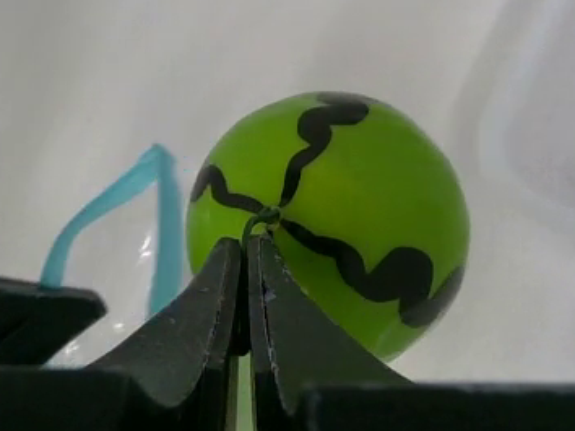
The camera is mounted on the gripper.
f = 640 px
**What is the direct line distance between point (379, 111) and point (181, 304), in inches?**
approx 3 inches

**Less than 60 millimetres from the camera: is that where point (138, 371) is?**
No.

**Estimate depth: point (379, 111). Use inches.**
About 7 inches from the camera.

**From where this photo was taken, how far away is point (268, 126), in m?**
0.17 metres from the camera.

